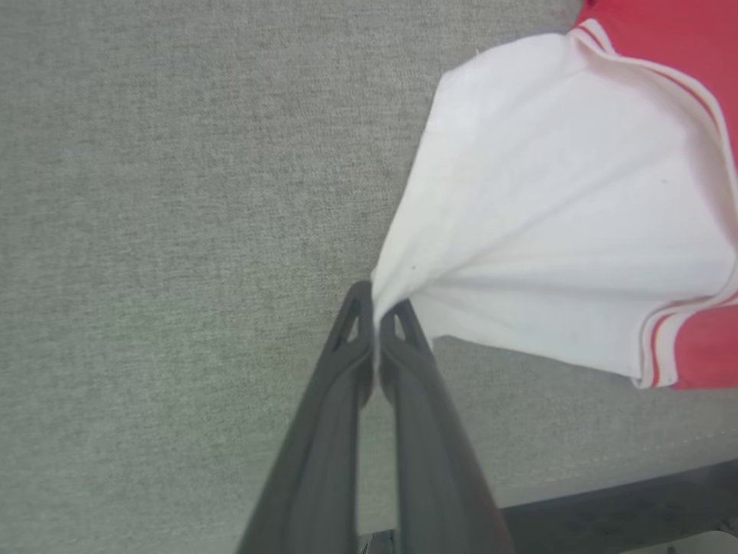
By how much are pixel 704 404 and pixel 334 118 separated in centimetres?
18.1

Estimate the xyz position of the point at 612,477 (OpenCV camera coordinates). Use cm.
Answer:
(9.1, 7.6, 13.5)

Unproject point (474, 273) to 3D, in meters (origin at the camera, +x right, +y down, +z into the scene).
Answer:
(0.035, -0.001, 0.123)

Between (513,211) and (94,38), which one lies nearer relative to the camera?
(513,211)

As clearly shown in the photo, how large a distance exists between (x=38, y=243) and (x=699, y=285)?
0.24 meters

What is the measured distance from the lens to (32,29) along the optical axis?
152 mm

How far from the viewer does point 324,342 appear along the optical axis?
0.13 meters

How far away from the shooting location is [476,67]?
140 mm

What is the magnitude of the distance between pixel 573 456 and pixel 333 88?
165 mm

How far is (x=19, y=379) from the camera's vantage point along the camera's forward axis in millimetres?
132

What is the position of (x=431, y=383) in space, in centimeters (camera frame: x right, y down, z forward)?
(1.2, 2.0, 7.1)

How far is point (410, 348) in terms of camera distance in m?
0.08

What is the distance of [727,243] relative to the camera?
0.401 ft

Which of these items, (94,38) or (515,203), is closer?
(515,203)

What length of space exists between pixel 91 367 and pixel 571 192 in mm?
177

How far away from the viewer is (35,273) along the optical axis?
0.443 feet

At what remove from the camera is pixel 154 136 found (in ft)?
0.46

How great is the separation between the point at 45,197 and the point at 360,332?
0.13 meters

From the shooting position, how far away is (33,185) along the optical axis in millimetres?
139

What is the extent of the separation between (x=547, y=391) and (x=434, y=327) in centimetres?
5.1
